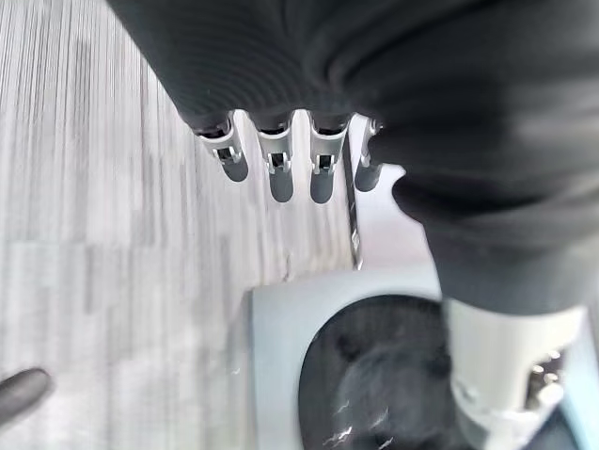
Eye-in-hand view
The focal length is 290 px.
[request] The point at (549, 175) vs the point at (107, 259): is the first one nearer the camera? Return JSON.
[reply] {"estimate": true}
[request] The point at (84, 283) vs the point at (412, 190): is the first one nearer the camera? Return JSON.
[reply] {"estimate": false}
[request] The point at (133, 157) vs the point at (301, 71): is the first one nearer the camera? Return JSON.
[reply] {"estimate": false}
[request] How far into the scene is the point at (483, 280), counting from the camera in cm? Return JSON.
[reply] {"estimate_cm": 6.7}
